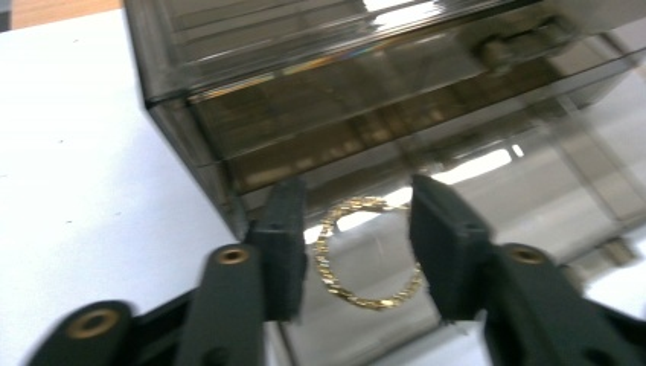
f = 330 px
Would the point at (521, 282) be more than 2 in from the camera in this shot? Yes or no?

Yes

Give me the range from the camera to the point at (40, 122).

Around 0.199 m.

